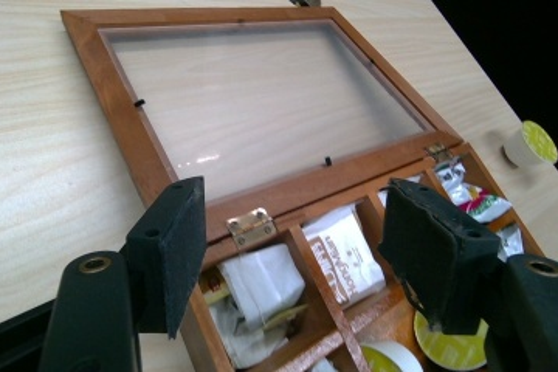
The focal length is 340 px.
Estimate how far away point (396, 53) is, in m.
0.395
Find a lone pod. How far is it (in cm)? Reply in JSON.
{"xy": [530, 144], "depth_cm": 36.7}
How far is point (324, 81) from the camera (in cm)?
32.4
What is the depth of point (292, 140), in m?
0.277
